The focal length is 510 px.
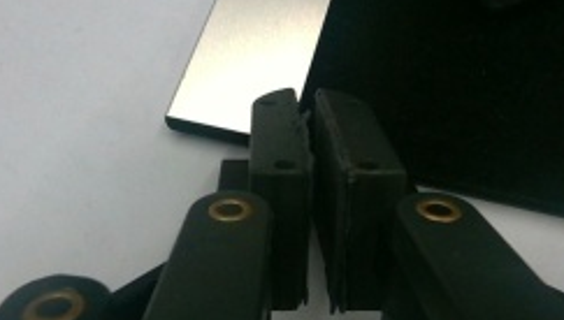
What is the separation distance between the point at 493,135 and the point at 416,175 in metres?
0.019

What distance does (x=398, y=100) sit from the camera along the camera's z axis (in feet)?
0.365

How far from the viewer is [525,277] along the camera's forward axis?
0.184 feet

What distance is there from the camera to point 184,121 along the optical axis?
11.9cm

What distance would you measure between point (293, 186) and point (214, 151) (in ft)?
0.150

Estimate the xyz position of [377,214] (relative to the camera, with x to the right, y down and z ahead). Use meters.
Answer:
(0.014, 0.008, 0.074)

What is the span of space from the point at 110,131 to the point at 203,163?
0.025m

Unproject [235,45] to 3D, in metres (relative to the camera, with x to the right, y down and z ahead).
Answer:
(-0.012, -0.029, 0.128)

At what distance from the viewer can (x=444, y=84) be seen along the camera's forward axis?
0.385 ft

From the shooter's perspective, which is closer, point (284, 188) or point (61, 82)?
point (284, 188)

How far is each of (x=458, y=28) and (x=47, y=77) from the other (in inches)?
4.10

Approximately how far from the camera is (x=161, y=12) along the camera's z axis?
135 mm

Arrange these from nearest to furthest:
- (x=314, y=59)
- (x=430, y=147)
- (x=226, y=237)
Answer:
(x=226, y=237) → (x=430, y=147) → (x=314, y=59)

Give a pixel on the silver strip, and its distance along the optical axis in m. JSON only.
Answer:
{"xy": [277, 5], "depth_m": 0.133}

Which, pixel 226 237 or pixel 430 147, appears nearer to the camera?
pixel 226 237

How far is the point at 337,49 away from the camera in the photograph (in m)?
0.125

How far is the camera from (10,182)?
4.56 inches

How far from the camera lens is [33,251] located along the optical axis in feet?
0.354
